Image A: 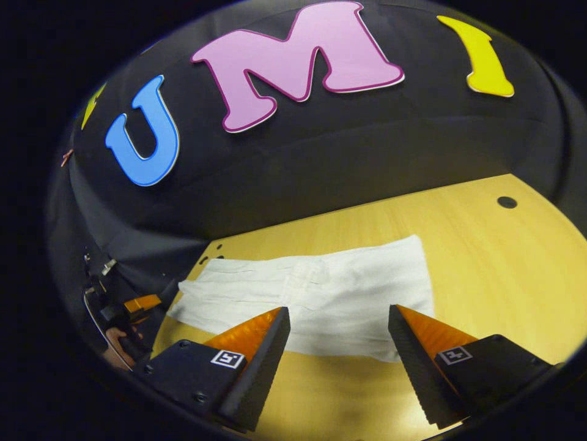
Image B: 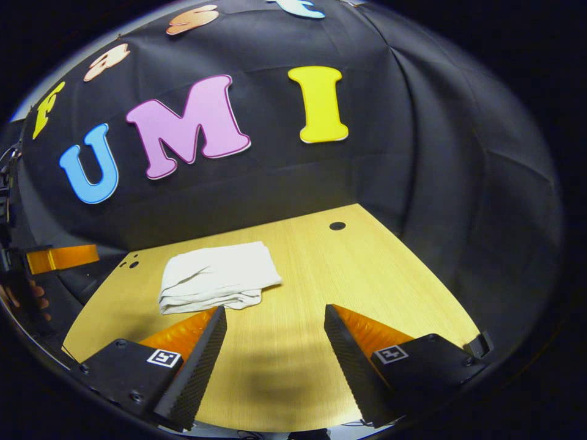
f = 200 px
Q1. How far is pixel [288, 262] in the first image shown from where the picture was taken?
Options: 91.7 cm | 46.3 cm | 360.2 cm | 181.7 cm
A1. 46.3 cm

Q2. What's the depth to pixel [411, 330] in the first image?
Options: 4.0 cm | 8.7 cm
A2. 8.7 cm

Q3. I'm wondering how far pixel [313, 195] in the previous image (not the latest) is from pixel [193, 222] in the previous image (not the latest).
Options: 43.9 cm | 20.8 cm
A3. 43.9 cm

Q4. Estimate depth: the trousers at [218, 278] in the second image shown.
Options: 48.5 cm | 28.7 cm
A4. 48.5 cm

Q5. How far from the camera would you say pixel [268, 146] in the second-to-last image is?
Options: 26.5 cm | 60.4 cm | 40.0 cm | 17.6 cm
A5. 40.0 cm

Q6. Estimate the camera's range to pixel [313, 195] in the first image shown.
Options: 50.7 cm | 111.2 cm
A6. 50.7 cm

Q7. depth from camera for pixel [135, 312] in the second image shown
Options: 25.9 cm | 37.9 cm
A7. 37.9 cm

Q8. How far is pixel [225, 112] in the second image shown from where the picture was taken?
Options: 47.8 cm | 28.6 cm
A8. 47.8 cm

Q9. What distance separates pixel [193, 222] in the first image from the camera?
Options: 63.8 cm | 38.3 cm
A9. 63.8 cm

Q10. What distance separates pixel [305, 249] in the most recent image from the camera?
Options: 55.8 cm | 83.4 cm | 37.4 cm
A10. 55.8 cm

